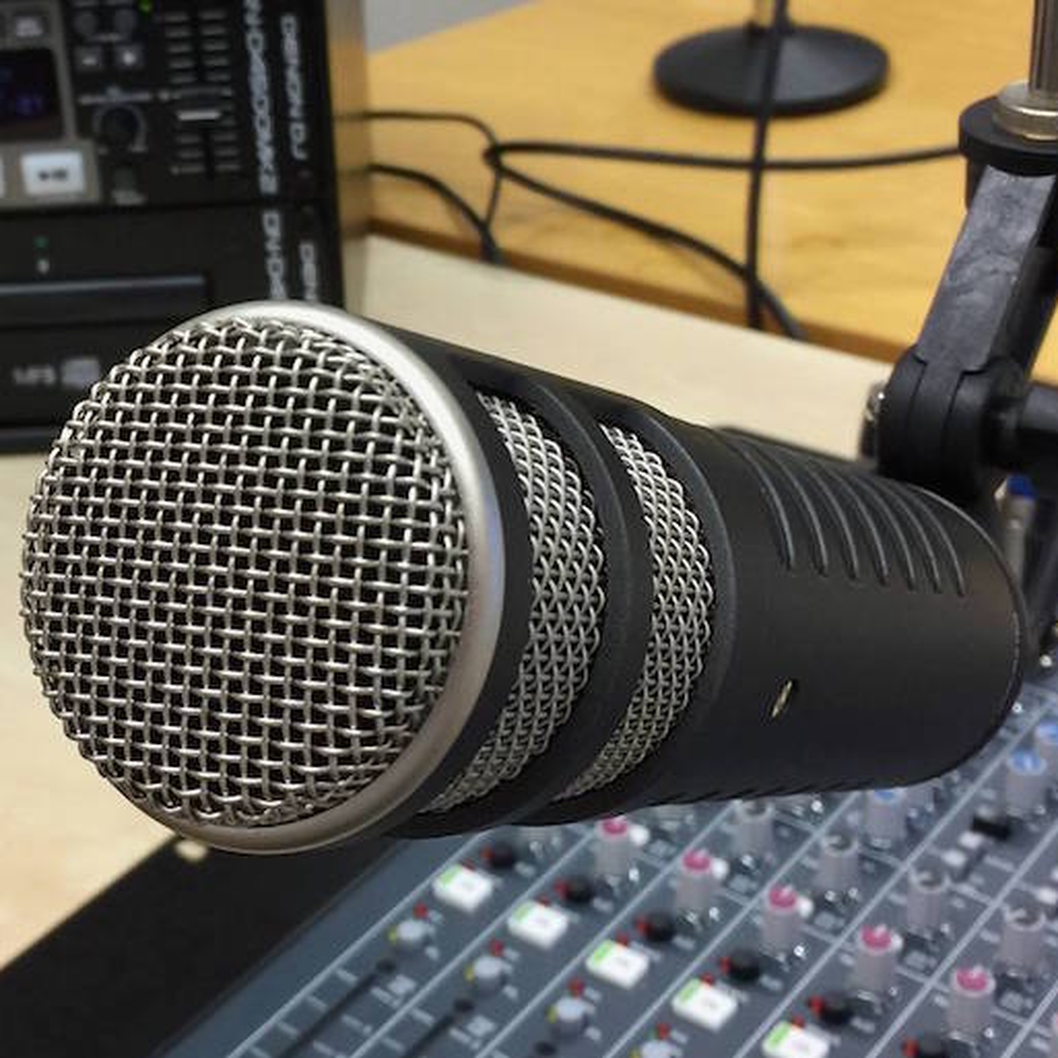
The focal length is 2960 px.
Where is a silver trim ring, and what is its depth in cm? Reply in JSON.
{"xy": [467, 634], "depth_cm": 31.3}
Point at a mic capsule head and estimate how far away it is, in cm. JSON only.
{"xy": [269, 576], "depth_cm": 31.8}
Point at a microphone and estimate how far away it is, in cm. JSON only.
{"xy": [483, 599], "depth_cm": 31.2}
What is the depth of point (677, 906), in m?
0.46
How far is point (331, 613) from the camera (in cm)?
31.6
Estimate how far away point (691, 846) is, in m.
0.47
